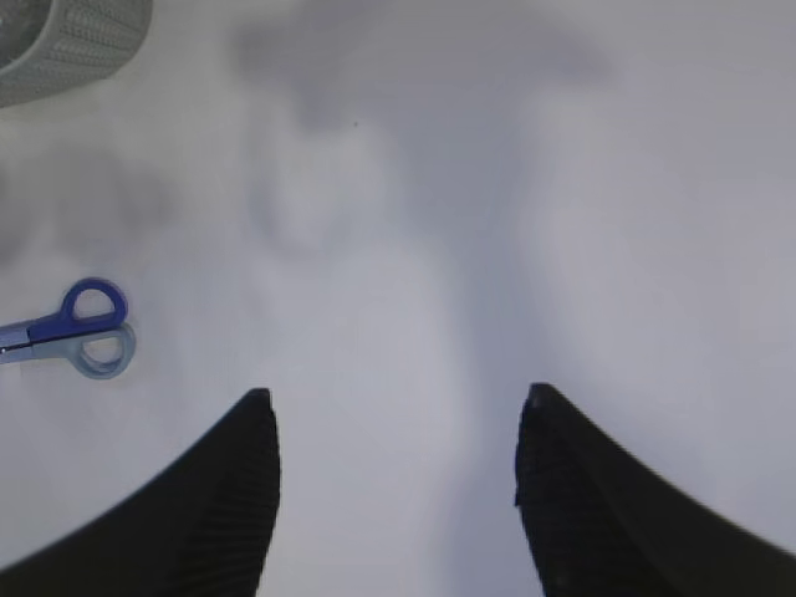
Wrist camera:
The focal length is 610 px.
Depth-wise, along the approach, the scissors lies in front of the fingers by 18.6 centimeters.
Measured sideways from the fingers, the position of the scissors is 17.1 centimeters to the left.
